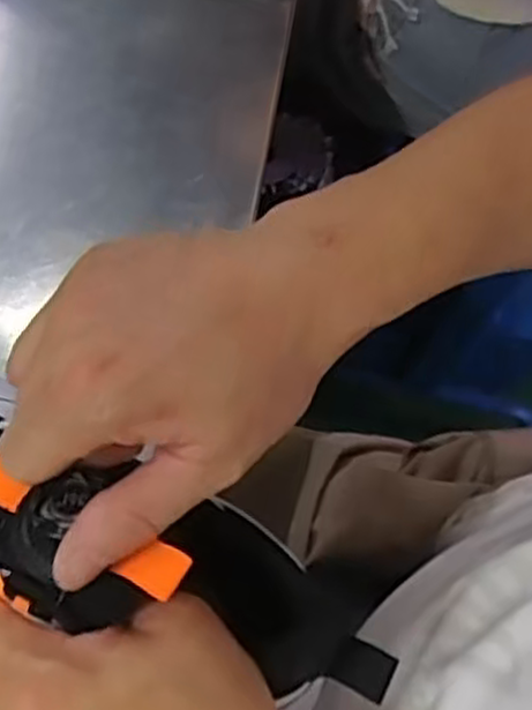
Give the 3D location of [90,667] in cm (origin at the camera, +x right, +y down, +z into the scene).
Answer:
(-5.4, 9.4, 26.5)

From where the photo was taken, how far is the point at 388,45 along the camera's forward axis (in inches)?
27.26

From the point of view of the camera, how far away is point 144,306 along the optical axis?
26.3 centimetres

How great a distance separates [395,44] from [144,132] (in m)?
0.299

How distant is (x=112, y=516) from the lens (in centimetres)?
26.5

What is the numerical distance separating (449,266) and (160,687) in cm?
16.7

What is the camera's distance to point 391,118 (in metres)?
0.773

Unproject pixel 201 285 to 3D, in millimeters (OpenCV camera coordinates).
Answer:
(-21, -23, 268)

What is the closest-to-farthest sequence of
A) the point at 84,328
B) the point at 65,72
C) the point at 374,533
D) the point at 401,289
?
the point at 84,328
the point at 401,289
the point at 374,533
the point at 65,72

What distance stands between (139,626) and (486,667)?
12.6cm

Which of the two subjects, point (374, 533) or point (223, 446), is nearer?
point (223, 446)

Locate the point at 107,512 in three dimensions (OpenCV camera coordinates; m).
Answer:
(-0.050, 0.048, 0.265)

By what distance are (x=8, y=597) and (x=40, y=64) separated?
341 millimetres

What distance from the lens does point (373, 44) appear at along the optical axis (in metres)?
0.705

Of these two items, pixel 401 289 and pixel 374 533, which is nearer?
pixel 401 289

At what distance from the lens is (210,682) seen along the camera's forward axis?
0.886ft

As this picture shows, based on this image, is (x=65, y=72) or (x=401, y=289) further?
(x=65, y=72)

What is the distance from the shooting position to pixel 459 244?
0.959ft

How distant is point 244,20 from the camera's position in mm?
560

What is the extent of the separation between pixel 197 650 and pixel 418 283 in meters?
0.142

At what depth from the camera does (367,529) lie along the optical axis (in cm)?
44.4

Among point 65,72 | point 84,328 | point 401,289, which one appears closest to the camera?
point 84,328

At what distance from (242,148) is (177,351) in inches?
10.35
